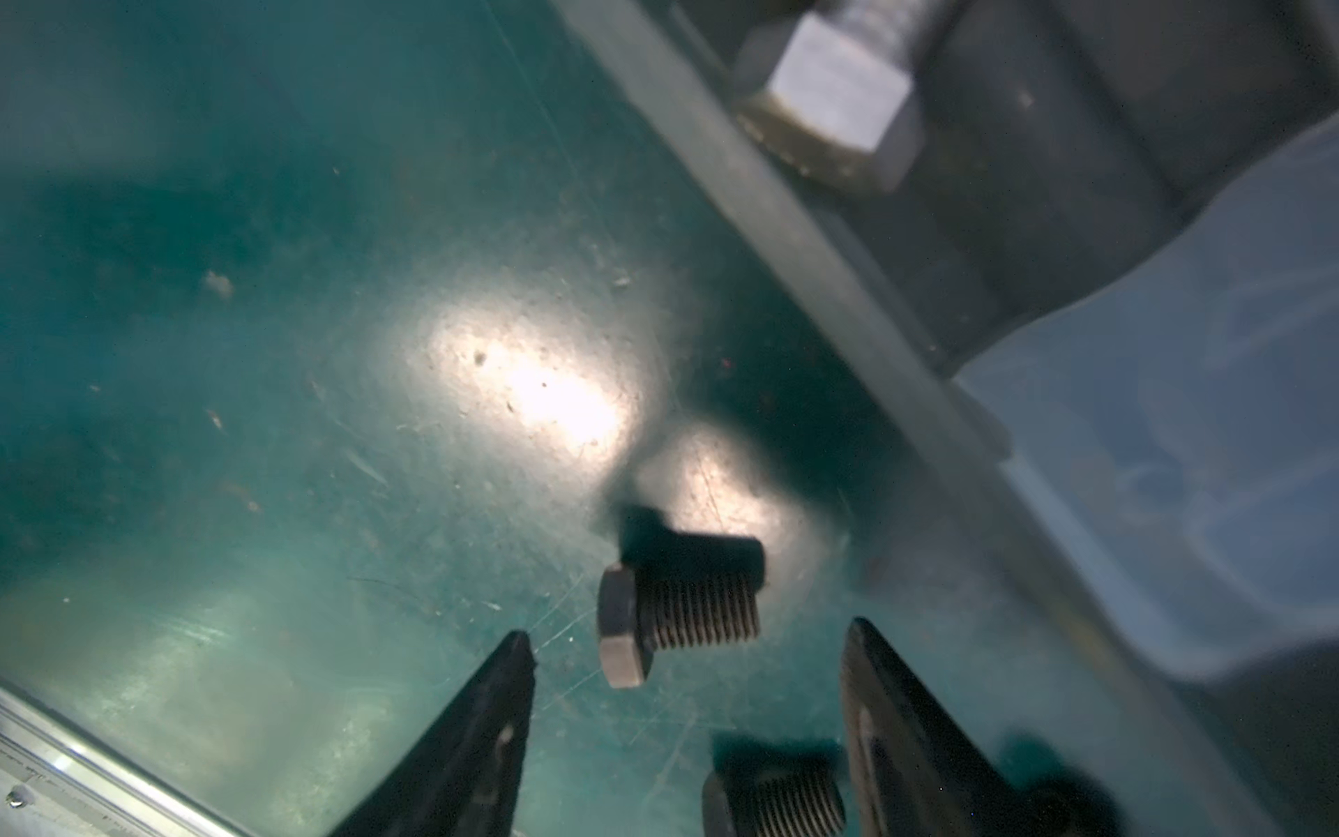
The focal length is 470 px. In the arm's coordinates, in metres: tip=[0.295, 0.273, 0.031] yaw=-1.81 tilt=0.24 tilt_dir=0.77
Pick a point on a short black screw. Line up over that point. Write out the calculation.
Short black screw: at (676, 616)
Where the gripper would land: (676, 644)
Error right in the picture ≈ 0.000 m
Error up in the picture ≈ 0.005 m
Picture right, in the arm's axes = (cos(yaw), sin(yaw)) = (cos(-1.81), sin(-1.81)) = (-0.237, -0.972)
Picture up, in the arm's axes = (-sin(yaw), cos(yaw)) = (0.972, -0.237)
Move = error right × picture right + error up × picture up = 0.000 × (-0.237, -0.972) + 0.005 × (0.972, -0.237) = (0.005, -0.001) m
Target = tip + move = (0.295, 0.273) + (0.005, -0.001) = (0.300, 0.272) m
Distance to move = √(0.005² + (-0.001)²) = 0.005 m
Already lined up (within 0.02 m)? 0.005 < 0.02, so yes
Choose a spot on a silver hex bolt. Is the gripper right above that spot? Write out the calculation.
Silver hex bolt: at (833, 109)
Where the gripper would land: (676, 644)
Error right in the picture ≈ 0.020 m
Error up in the picture ≈ 0.091 m
Picture right, in the arm's axes = (cos(yaw), sin(yaw)) = (cos(-1.81), sin(-1.81)) = (-0.237, -0.972)
Picture up, in the arm's axes = (-sin(yaw), cos(yaw)) = (0.972, -0.237)
Move = error right × picture right + error up × picture up = 0.020 × (-0.237, -0.972) + 0.091 × (0.972, -0.237) = (0.084, -0.041) m
Target = tip + move = (0.295, 0.273) + (0.084, -0.041) = (0.379, 0.232) m
Distance to move = √(0.084² + (-0.041)²) = 0.093 m
Lined up (within 0.02 m)? 0.093 ≥ 0.02, so no
